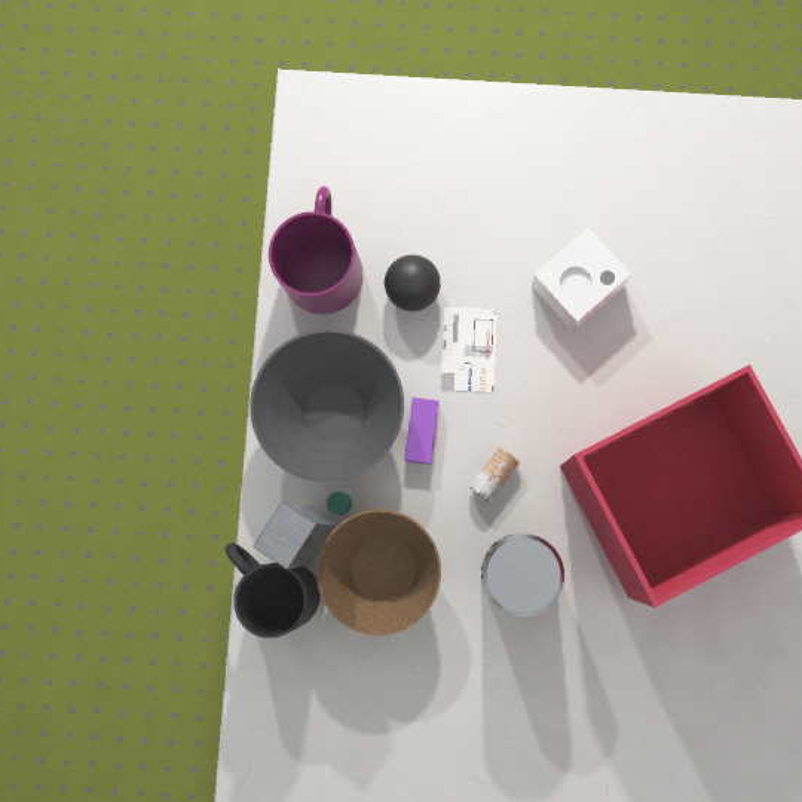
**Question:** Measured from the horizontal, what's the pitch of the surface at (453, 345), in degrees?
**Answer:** Around 0 deg.

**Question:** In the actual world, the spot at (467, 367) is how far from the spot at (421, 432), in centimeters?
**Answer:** Around 8cm.

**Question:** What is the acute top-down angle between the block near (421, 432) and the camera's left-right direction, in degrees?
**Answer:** Around 83 deg.

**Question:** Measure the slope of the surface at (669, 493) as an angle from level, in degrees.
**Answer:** Around 0 deg.

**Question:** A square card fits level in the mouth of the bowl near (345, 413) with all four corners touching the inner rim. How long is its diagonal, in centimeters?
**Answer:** Around 14cm.

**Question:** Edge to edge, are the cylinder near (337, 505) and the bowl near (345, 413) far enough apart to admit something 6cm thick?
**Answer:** No.

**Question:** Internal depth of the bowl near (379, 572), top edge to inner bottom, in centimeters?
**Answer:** Around 6cm.

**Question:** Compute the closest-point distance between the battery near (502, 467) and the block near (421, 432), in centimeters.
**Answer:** Around 4cm.

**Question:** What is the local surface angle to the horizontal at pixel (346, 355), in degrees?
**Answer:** Around 54 deg.

